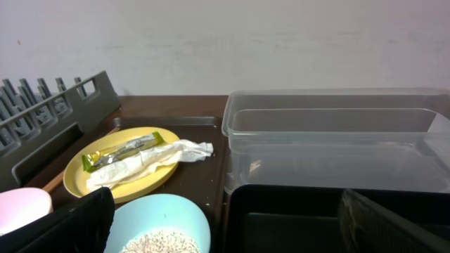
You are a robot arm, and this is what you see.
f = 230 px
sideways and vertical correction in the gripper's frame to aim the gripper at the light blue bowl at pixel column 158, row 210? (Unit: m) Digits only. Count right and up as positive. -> (-0.077, -0.133)
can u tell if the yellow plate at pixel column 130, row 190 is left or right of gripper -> left
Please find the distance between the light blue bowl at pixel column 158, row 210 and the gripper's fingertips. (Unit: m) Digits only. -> 0.203
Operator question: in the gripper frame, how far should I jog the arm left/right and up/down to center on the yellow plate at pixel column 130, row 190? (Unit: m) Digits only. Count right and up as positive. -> (-0.134, -0.150)
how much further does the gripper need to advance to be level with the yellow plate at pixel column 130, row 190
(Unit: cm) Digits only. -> 18.5
